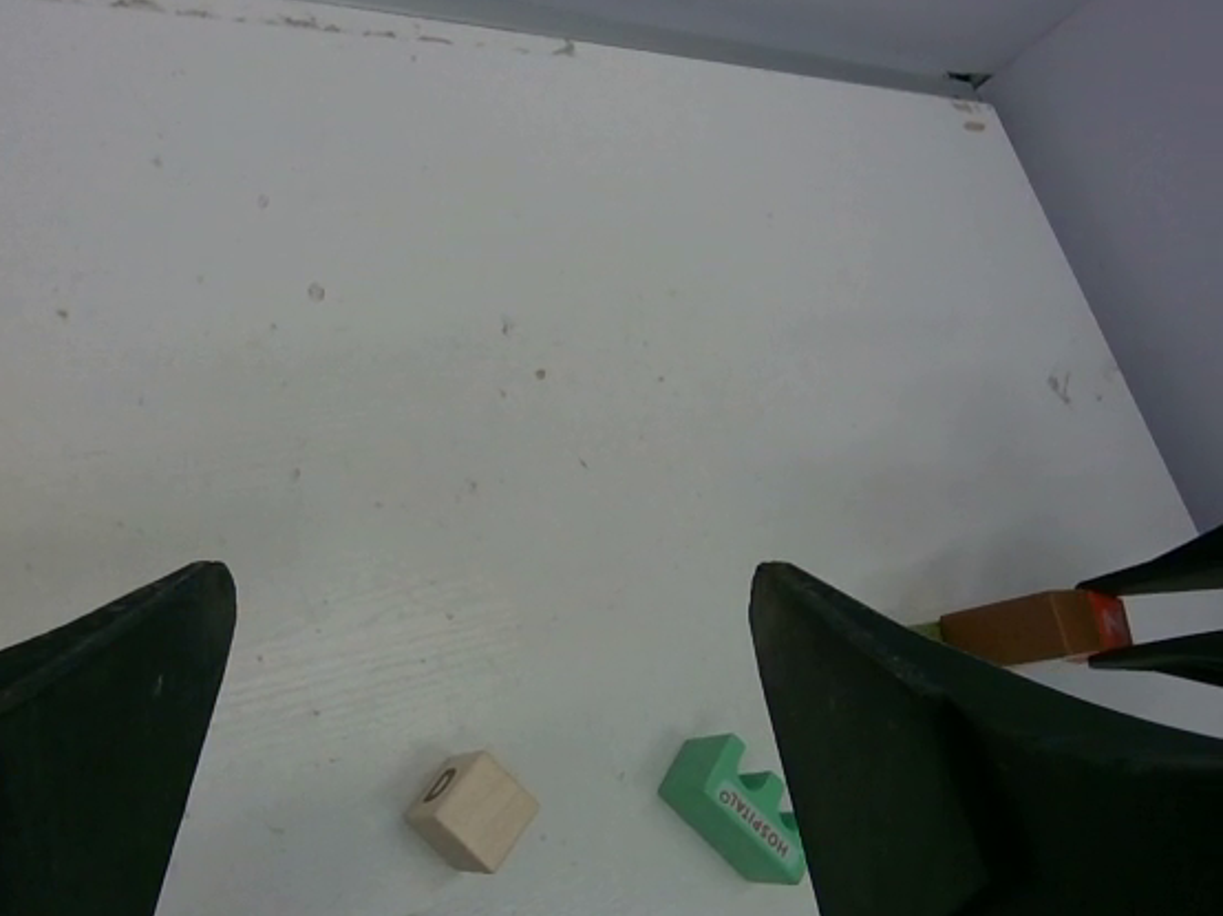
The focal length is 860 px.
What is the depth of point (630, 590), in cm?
39.2
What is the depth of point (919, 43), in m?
0.689
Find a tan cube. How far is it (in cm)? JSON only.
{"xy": [475, 811], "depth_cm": 29.5}
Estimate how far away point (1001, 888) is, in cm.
7.5
